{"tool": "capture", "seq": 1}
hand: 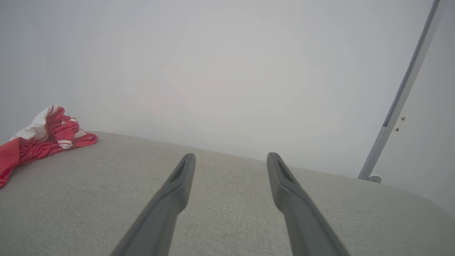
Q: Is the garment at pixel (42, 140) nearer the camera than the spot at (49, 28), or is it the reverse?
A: garment at pixel (42, 140)
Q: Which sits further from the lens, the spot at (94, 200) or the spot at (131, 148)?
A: spot at (131, 148)
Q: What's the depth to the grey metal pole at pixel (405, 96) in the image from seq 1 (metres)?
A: 0.48
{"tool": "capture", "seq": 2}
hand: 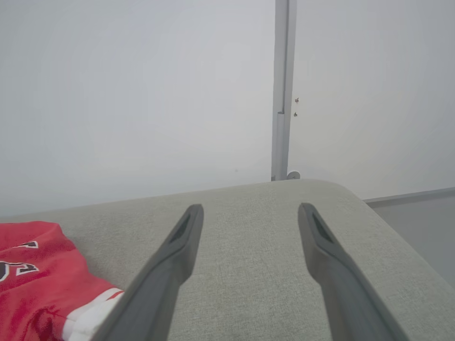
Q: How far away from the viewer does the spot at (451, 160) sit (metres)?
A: 0.76
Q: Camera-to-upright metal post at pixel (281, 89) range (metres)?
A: 0.59
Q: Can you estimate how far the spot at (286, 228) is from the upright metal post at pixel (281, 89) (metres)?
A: 0.38
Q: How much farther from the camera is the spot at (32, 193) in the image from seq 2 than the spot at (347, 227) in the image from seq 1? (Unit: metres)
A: 0.31
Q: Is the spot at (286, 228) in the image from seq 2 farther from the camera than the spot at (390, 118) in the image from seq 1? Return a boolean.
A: false
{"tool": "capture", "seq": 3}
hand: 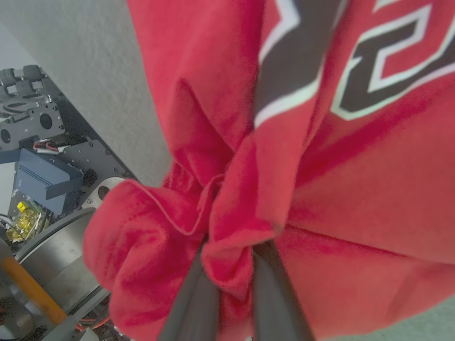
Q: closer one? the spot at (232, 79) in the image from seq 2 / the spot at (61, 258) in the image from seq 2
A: spot at (61, 258) in the image from seq 2
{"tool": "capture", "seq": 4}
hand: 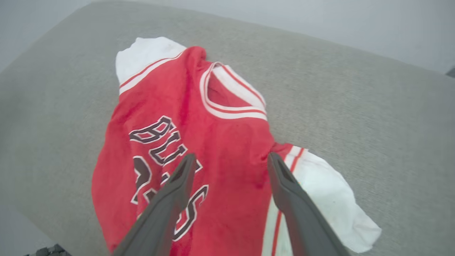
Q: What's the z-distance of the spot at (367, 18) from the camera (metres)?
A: 0.38
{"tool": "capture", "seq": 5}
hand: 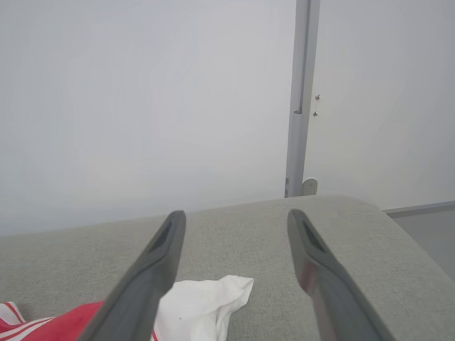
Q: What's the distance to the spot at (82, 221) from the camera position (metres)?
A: 0.59
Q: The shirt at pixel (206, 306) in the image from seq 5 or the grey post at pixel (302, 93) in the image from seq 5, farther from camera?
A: grey post
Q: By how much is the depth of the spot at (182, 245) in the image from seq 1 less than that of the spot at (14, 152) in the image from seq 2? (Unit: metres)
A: 0.30
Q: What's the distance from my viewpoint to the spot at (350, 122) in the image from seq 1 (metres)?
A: 0.51
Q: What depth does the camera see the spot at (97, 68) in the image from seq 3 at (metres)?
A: 0.12
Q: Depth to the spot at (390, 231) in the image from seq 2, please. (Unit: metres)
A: 0.36
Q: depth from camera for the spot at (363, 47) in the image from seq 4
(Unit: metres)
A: 0.43
